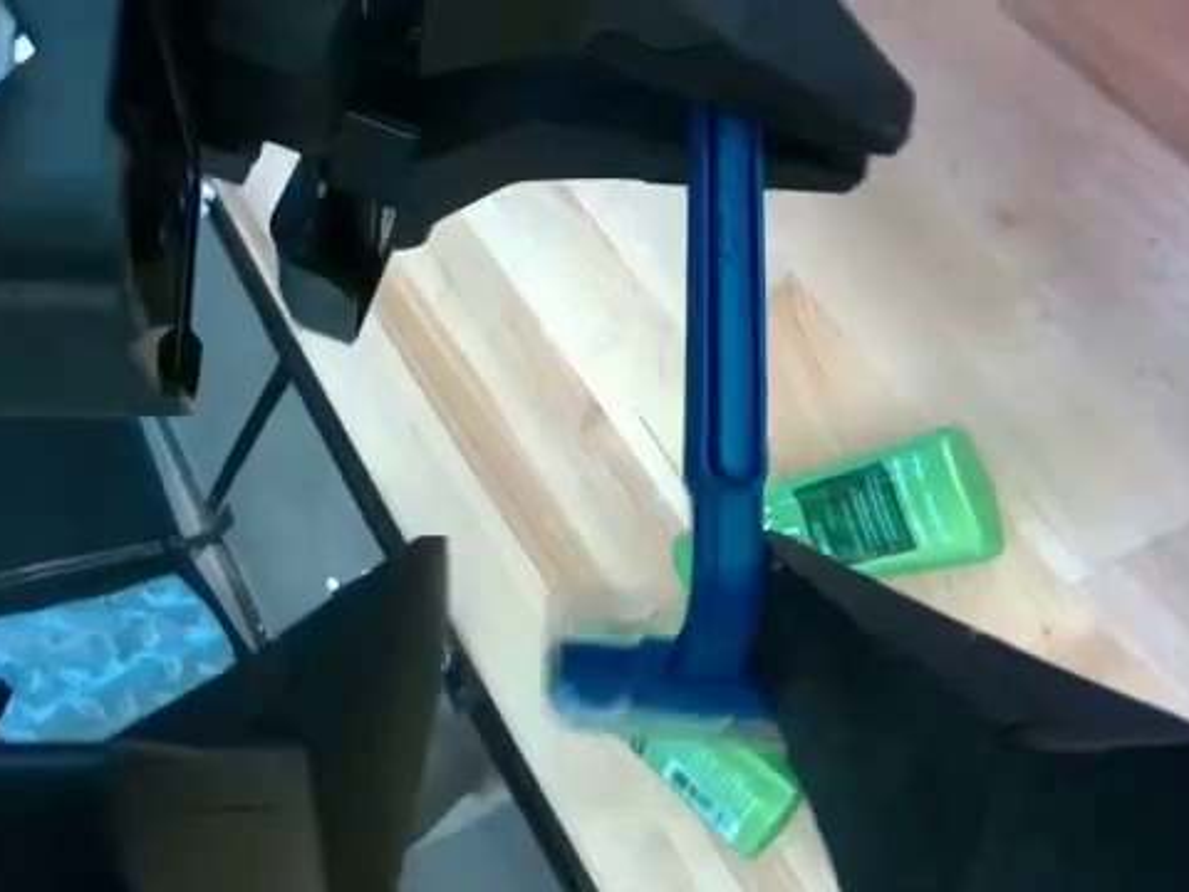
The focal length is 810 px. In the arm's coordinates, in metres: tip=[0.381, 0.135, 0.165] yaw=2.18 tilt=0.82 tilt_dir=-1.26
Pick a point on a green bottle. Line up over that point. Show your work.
Green bottle: pixel (895, 509)
Spot straight below the gripper: (1001, 449)
Offset right in the picture ≈ -0.018 m
Offset up in the picture ≈ -0.015 m
Picture right, in the arm's axes = (cos(yaw), sin(yaw)) = (cos(2.18), sin(2.18)) = (-0.572, 0.820)
Picture up, in the arm's axes = (-sin(yaw), cos(yaw)) = (-0.820, -0.572)
Move = offset right · picture right + offset up · picture up = -0.018 · (-0.572, 0.820) + (-0.015) · (-0.820, -0.572) = (0.023, -0.006) m
New position = tip + move = (0.381, 0.135) + (0.023, -0.006) = (0.404, 0.129) m
Distance to move = √(0.023² + (-0.006)²) = 0.024 m
Already lined up (within 0.02 m)? 0.024 ≥ 0.02, so no
